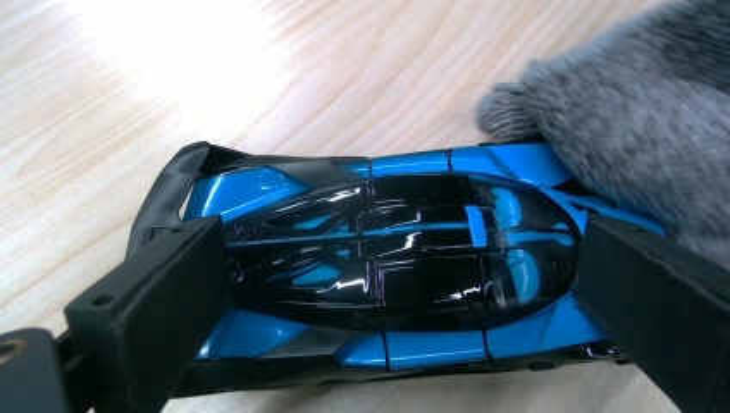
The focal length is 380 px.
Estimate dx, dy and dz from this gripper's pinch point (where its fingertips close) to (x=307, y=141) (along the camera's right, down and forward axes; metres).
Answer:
(-0.033, -0.033, 0.036)

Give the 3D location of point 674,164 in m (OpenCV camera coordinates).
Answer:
(0.082, -0.011, 0.099)

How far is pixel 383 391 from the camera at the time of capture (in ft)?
0.353

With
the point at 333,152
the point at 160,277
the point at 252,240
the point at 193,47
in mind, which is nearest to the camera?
the point at 160,277

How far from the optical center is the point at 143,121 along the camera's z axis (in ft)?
0.518

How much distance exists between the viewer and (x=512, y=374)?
0.356 ft

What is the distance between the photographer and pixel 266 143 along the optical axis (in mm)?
150

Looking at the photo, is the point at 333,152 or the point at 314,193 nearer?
the point at 314,193

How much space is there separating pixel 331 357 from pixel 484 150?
2.88 inches

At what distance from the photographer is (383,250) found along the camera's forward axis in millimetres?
93

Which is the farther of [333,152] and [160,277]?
[333,152]

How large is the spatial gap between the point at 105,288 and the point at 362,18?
0.552 ft

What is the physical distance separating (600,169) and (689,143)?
0.022 meters

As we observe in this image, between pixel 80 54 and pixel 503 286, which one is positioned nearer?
pixel 503 286

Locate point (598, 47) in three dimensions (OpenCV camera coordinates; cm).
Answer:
(7.3, -5.0, 11.6)

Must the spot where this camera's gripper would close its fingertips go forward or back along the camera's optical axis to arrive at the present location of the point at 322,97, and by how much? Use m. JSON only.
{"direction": "forward", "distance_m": 0.047}

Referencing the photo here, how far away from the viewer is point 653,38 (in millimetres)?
111

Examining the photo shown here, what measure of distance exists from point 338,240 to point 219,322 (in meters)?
0.033

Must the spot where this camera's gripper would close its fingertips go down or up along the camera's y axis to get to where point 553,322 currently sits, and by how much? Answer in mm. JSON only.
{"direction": "down", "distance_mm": 21}

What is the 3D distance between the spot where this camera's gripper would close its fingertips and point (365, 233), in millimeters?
21

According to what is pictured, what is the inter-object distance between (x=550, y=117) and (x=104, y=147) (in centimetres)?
16.8

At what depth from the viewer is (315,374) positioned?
0.089 m

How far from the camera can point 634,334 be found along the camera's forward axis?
7.0 cm

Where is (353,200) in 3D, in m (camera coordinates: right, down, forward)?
(-0.003, -0.002, 0.100)

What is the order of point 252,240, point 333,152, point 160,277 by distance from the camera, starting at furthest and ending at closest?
1. point 333,152
2. point 252,240
3. point 160,277

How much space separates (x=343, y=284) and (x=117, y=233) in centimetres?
9.5

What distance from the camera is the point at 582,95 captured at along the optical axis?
0.109 m
